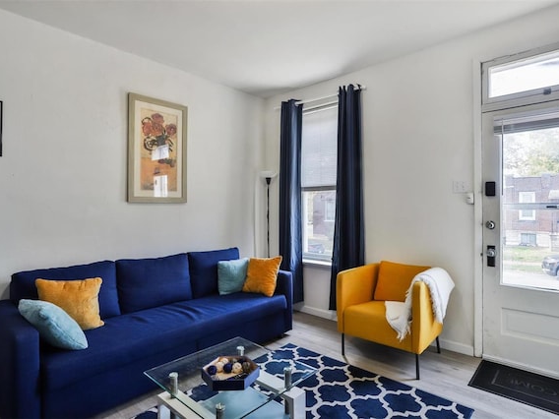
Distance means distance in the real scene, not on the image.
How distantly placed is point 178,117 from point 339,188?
1884 millimetres

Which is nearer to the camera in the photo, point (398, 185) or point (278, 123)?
point (398, 185)

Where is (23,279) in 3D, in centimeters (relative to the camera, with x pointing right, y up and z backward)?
(-181, -50, -238)

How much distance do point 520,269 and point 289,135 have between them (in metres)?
2.68

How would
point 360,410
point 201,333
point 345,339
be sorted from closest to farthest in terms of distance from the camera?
point 360,410
point 201,333
point 345,339

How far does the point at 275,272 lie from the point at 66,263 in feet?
5.98

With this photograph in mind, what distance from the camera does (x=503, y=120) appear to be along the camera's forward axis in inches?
103

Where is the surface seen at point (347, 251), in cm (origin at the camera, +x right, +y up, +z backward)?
(73, -45, -348)

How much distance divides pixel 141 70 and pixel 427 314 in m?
3.37

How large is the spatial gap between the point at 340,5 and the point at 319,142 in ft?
5.44

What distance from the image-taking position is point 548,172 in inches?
95.5

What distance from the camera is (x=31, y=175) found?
2638mm

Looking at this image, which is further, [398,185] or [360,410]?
[398,185]

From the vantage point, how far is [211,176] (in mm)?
3880

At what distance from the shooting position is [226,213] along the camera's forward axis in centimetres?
405

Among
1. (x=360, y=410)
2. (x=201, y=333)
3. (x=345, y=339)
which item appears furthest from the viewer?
(x=345, y=339)

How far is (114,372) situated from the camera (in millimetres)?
2091

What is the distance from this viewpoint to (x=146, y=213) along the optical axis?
3318 mm

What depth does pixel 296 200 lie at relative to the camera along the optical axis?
3.97 m

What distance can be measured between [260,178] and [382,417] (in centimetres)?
305

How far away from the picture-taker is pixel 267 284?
3.23 metres

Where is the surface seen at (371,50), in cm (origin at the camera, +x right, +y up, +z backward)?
(88, 151, -309)
